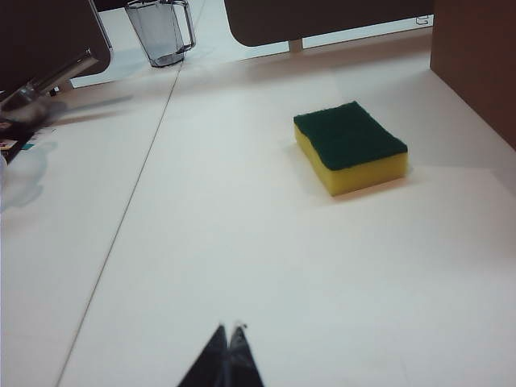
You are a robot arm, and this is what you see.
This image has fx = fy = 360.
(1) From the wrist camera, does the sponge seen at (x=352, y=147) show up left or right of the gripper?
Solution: The sponge seen at (x=352, y=147)? right.
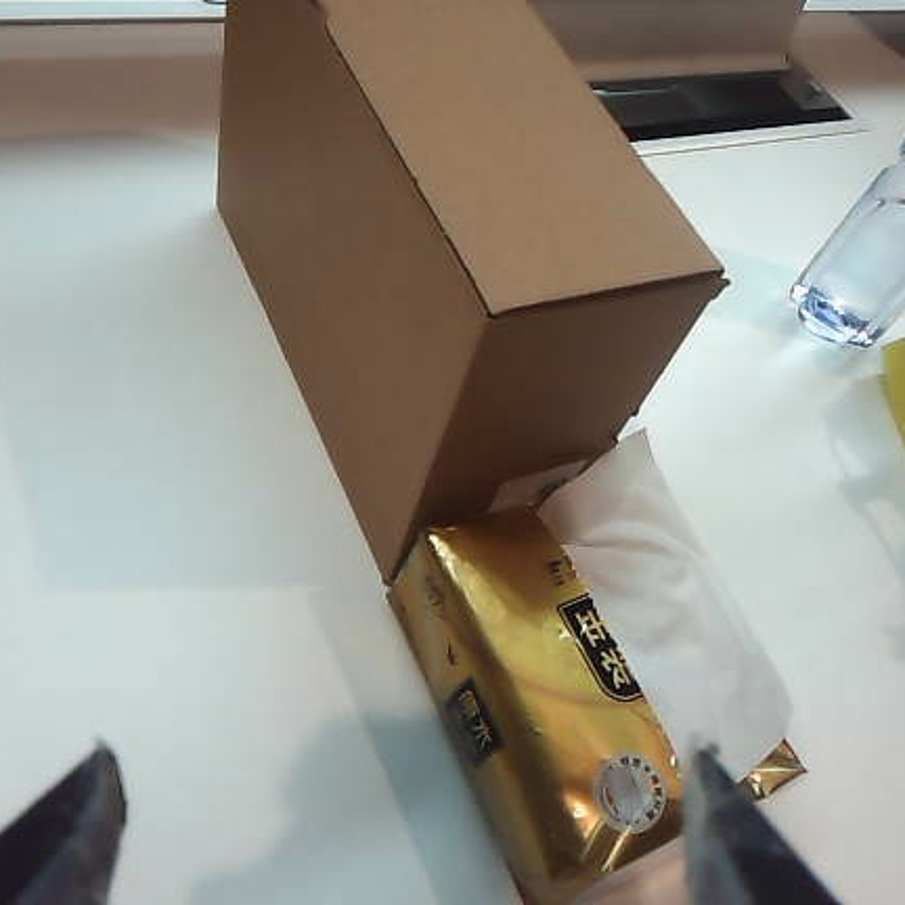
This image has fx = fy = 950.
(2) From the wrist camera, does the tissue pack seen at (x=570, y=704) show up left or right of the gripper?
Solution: The tissue pack seen at (x=570, y=704)? right.
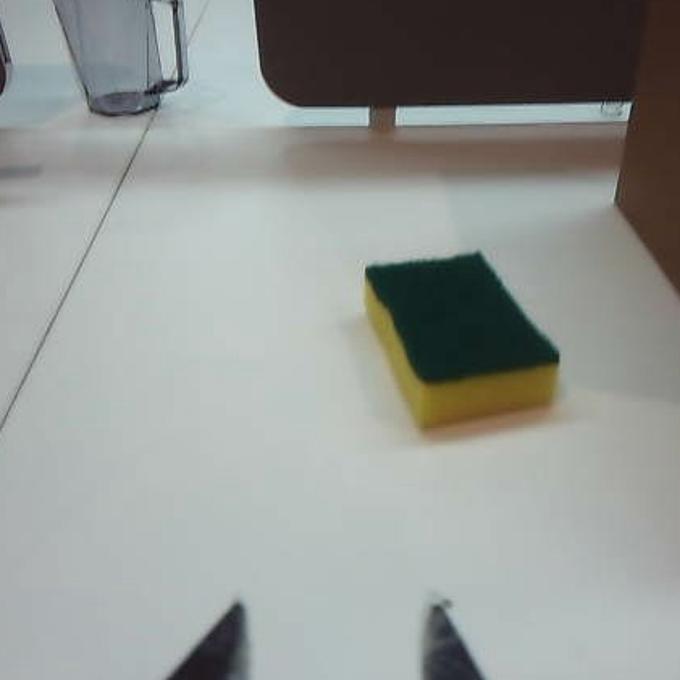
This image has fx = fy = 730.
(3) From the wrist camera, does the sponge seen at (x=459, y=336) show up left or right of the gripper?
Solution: The sponge seen at (x=459, y=336)? right.
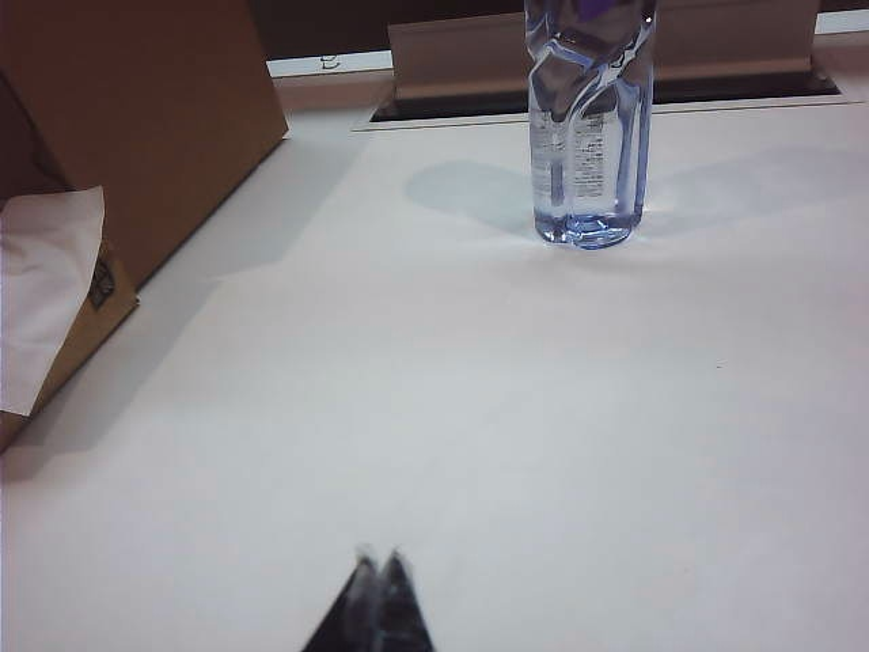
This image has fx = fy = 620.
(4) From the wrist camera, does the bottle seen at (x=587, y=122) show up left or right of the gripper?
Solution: The bottle seen at (x=587, y=122)? right.
